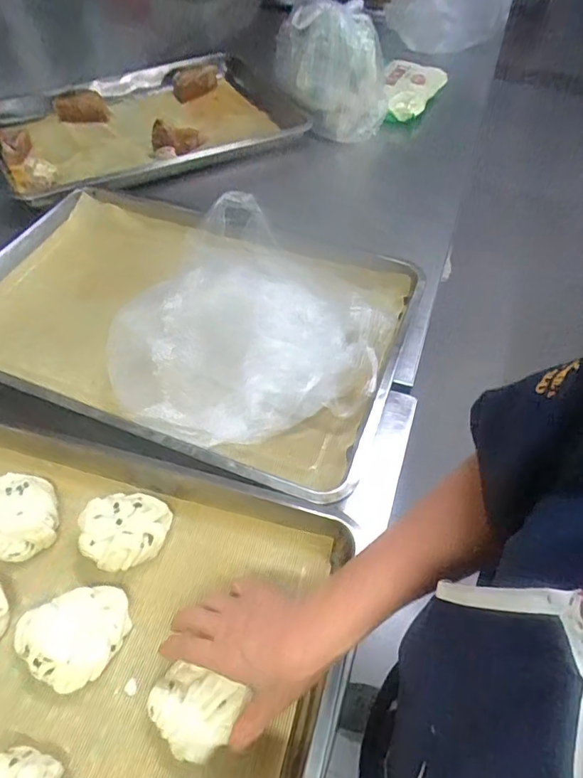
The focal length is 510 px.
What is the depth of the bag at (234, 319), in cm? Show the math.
Endpoints: (317, 261), (177, 438)
True span ≈ 28.9 cm
Span in pixels = √((317 - 177)² + (438 - 261)²) = 226 px
Depth = focal length · true span / span in pixels = 510 · 28.9 / 226 = 65.2 cm
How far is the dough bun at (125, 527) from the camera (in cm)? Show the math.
Endpoints: (78, 524), (172, 524)
True span ≈ 9.5 cm
Span in pixels = 172 - 78 = 94 px
Depth = focal length · true span / span in pixels = 510 · 9.5 / 94 = 51.5 cm
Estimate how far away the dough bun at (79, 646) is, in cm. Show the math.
Endpoints: (18, 656), (129, 602)
True span ≈ 11.2 cm
Span in pixels = √((129 - 18)² + (656 - 602)²) = 123 px
Depth = focal length · true span / span in pixels = 510 · 11.2 / 123 = 46.4 cm
